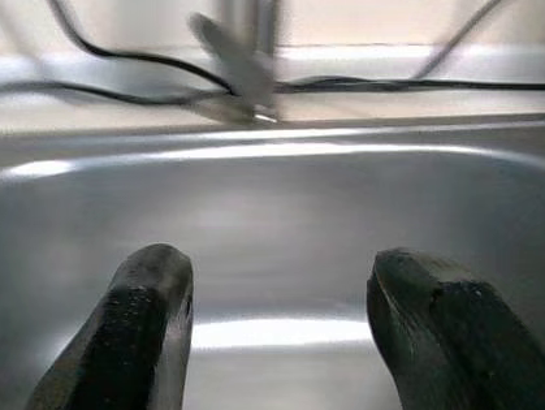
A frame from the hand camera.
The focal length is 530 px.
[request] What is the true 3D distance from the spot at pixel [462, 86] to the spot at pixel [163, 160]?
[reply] 28.2 cm
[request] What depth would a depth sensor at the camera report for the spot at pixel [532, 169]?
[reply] 38.2 cm
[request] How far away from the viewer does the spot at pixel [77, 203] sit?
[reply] 35.9 cm
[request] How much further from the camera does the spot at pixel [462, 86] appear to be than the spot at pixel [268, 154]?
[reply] 9.7 cm
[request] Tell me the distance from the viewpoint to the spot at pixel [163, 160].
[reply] 36.6 cm
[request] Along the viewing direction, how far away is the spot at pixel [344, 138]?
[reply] 39.5 cm
